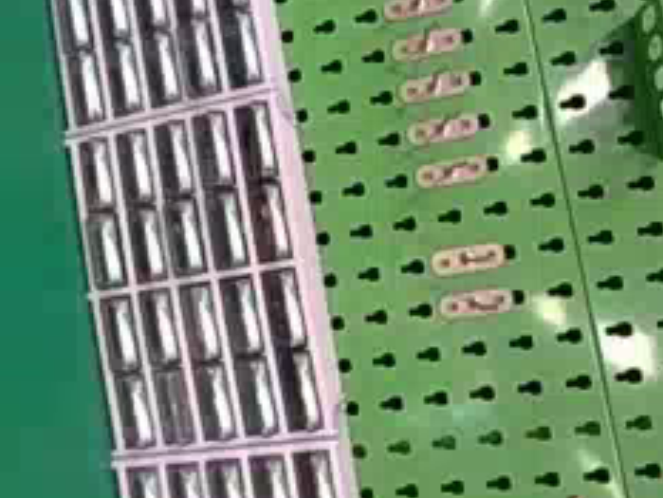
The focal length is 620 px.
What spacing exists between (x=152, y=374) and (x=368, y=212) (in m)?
0.31

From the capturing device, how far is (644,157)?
2.303 ft

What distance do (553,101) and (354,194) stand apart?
0.24 meters

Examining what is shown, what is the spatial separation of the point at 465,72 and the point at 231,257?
348 millimetres

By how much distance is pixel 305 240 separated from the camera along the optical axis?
2.146 ft

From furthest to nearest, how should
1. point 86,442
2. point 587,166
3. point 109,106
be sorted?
point 587,166, point 109,106, point 86,442

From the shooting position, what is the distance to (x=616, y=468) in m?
0.71

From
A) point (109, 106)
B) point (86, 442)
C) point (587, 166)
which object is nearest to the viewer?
point (86, 442)

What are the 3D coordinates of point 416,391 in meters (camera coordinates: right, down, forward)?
(0.093, 0.161, 0.723)

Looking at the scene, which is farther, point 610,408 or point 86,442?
point 610,408

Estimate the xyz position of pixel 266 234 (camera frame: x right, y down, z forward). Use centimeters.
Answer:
(-6.3, -1.4, 58.3)

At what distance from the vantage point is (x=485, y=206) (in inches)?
28.21

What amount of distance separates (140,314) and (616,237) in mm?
508

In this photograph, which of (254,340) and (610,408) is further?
(610,408)

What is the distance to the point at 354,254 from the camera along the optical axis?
72.9 centimetres

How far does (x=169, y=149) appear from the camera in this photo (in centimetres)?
59.2

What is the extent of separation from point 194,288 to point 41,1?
13.51 inches

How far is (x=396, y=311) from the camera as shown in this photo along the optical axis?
72.5 centimetres

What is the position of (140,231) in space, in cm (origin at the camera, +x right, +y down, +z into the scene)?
(-18.9, -1.7, 59.1)

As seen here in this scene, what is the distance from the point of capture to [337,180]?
731 mm

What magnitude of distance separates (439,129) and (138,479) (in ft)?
1.62

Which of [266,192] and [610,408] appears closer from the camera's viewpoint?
[266,192]

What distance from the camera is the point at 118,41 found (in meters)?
0.59
